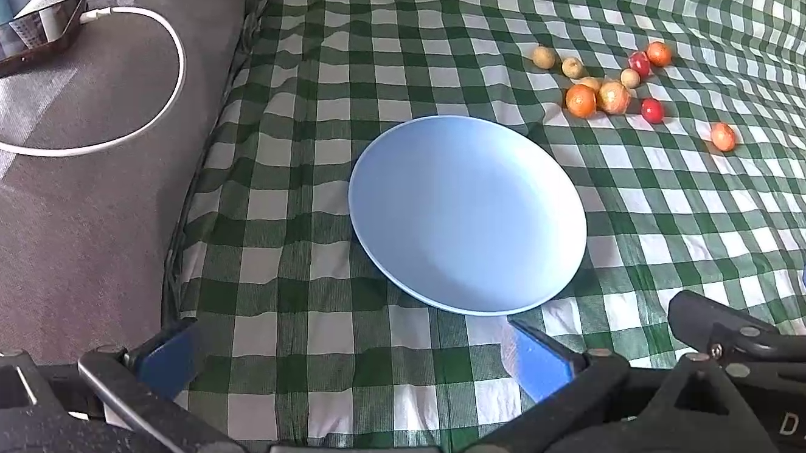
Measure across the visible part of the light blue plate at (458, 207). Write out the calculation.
Physical span ≈ 19.0 cm
Opposite edges: (351, 177), (583, 254)
Apparent span = √((583 - 351)² + (254 - 177)²) = 244 px
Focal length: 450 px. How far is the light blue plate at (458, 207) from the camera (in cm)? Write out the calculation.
Distance from the camera = focal length × physical span / apparent span = 450 × 19.0 / 244 = 35.0 cm
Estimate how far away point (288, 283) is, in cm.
31.5
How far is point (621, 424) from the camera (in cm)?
6.1
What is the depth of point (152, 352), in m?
0.103
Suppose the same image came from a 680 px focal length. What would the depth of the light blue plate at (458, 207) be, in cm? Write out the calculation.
Distance from the camera = focal length × physical span / apparent span = 680 × 19.0 / 244 = 53.0 cm
